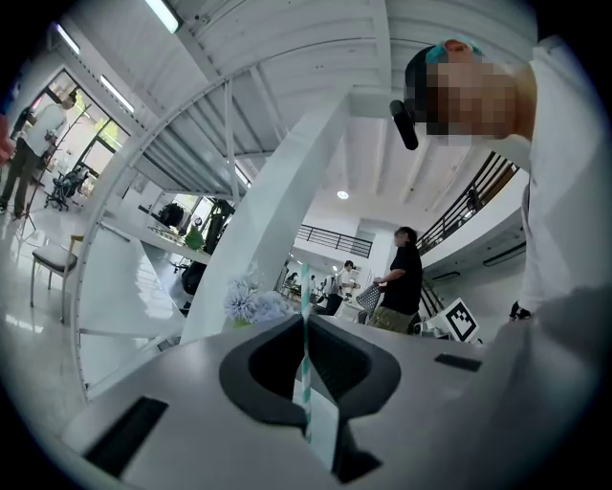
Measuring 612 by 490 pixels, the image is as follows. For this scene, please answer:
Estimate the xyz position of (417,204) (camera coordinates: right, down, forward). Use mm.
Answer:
(5009, -1826, 5404)

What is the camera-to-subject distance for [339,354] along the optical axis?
68mm

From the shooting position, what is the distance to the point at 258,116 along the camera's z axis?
68.9 cm

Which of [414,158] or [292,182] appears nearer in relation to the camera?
[292,182]

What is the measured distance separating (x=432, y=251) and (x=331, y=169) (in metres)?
4.76

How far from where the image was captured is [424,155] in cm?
338.8

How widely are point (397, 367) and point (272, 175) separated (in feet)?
2.34

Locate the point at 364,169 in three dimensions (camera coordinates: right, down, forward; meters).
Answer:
(2.314, -2.938, 5.040)

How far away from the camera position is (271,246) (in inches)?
22.61

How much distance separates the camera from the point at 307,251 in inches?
260.06

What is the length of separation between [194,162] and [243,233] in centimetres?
56.2

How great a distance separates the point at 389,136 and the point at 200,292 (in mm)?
5443

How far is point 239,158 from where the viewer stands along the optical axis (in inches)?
42.45

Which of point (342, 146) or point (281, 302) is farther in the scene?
point (342, 146)

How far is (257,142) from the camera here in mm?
884

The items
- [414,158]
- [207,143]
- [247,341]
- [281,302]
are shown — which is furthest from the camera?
[414,158]

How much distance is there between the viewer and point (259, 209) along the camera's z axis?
1.846ft

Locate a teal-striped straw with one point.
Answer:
(303,368)
